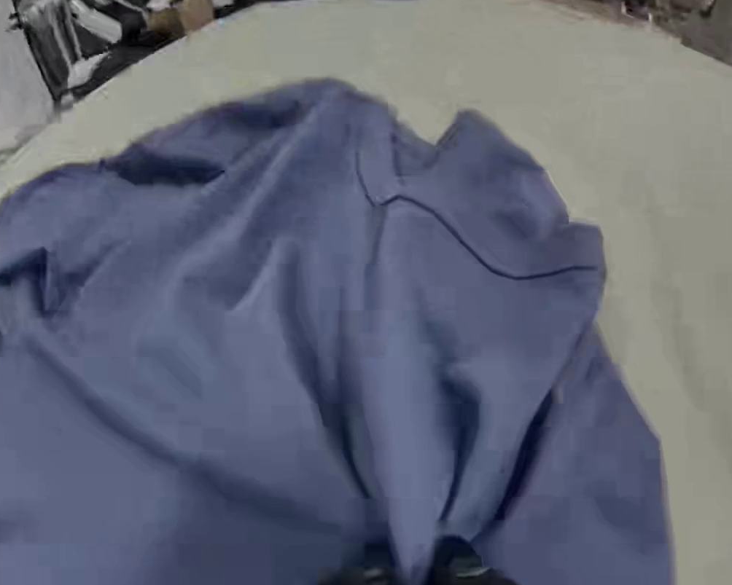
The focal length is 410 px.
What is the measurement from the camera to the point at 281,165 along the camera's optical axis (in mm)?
188

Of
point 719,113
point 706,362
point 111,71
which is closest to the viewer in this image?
point 706,362

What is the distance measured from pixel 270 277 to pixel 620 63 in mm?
480

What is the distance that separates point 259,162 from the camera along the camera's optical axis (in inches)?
7.61

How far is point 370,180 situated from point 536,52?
13.33 inches

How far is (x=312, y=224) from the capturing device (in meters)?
0.174

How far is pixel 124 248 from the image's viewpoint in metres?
0.185

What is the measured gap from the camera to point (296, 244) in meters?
0.168

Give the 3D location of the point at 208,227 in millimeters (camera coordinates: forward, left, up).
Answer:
(180, 71, 31)

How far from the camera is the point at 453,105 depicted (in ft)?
0.919

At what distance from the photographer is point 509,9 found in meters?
0.555

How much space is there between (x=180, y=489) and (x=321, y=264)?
100 millimetres

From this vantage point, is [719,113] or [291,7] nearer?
[719,113]

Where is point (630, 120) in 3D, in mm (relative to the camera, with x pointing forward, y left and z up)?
(276, -206, 149)

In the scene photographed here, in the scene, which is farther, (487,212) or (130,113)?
(130,113)

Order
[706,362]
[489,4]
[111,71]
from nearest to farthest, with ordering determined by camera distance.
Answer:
[706,362] → [489,4] → [111,71]

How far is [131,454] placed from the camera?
0.138 meters

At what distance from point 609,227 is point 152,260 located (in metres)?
0.222

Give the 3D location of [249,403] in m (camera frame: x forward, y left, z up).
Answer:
(0.136, 0.041, -0.037)

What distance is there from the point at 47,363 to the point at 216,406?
0.103 meters

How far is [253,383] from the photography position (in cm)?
14.0

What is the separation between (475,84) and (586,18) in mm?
503

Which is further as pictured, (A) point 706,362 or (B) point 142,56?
(B) point 142,56
